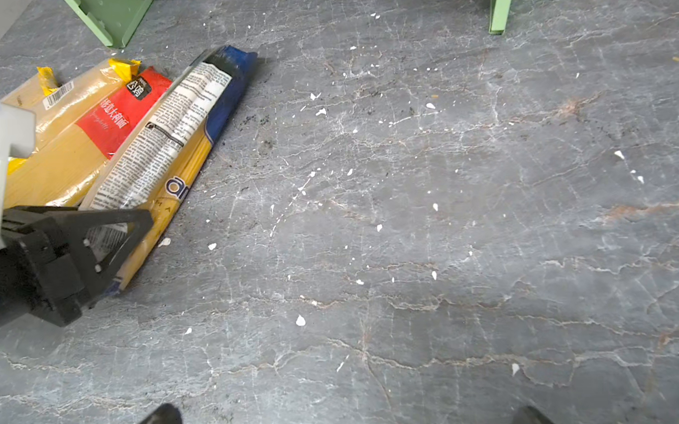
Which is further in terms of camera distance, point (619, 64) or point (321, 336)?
point (619, 64)

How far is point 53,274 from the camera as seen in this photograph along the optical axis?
0.23 meters

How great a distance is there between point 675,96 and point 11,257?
1.711ft

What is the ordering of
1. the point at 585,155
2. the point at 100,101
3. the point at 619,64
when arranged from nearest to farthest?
the point at 585,155 → the point at 619,64 → the point at 100,101

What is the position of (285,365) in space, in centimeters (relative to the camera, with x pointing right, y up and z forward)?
(-4.2, -11.0, 25.5)

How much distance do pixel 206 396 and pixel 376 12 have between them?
1.362ft

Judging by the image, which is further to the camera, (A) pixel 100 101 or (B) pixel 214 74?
(A) pixel 100 101

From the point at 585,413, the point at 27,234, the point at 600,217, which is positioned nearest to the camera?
the point at 585,413

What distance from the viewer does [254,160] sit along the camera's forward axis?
0.35 meters

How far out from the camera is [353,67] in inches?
14.94

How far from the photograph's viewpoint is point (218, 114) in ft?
1.17

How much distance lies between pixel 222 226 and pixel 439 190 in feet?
0.67

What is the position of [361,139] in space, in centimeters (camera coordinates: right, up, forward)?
(2.2, 6.6, 33.3)

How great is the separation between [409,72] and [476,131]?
9.9cm

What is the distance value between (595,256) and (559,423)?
113 millimetres

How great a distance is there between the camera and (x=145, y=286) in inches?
12.32

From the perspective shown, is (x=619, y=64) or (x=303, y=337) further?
(x=619, y=64)

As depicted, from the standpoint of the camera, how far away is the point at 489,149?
11.77 inches

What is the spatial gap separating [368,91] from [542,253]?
0.22 m

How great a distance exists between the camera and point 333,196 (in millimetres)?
312

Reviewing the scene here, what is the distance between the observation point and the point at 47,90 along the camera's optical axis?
442 mm

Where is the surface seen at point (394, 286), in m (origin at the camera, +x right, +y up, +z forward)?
(0.043, -0.056, 0.263)

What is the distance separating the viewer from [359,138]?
1.099 feet
